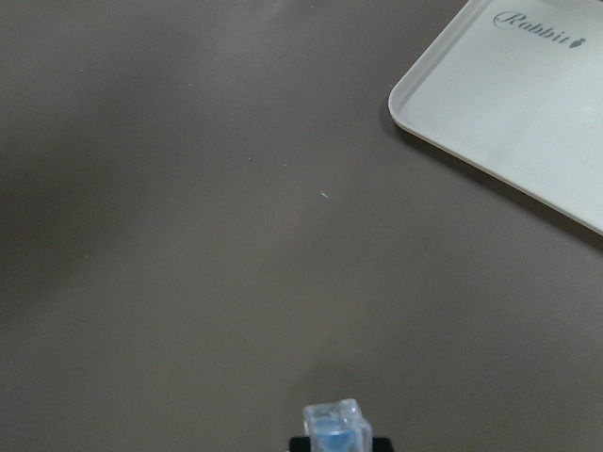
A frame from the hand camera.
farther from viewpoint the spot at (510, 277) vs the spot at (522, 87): the spot at (522, 87)
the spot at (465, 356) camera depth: 0.33 m
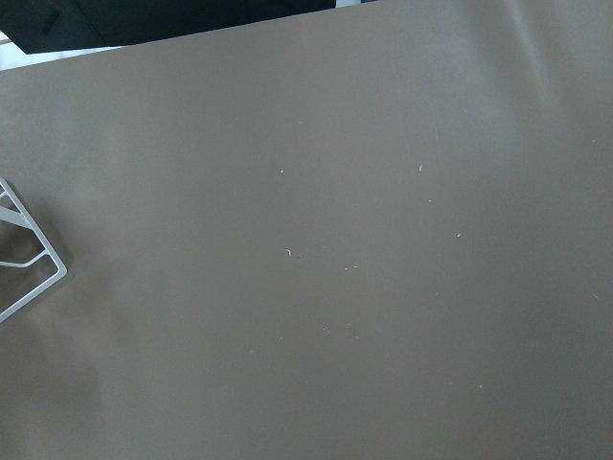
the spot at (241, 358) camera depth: 0.44 m
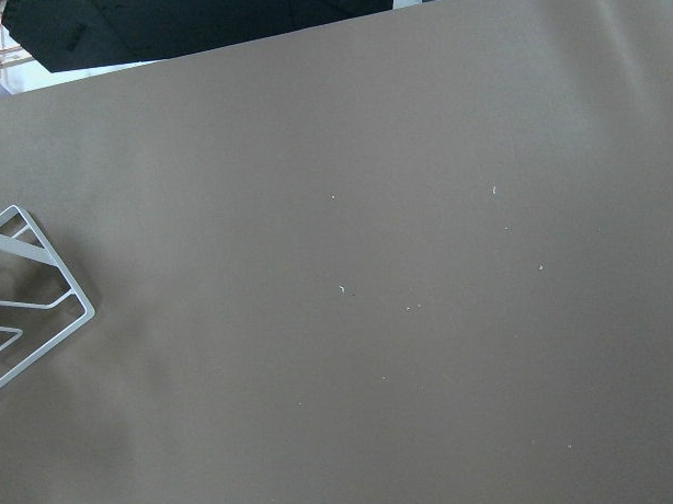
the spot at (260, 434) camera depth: 0.43 m
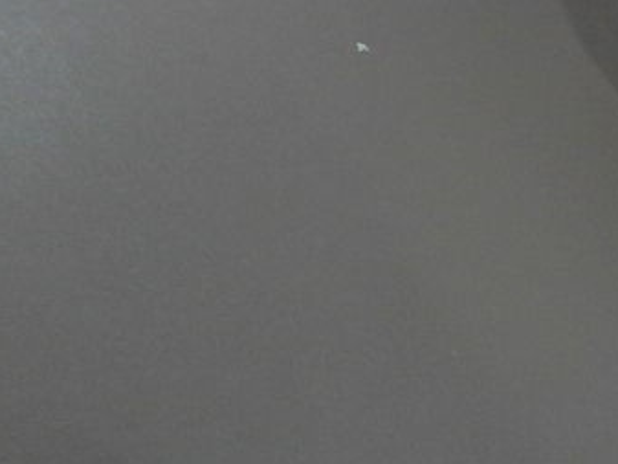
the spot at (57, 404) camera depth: 0.27 m
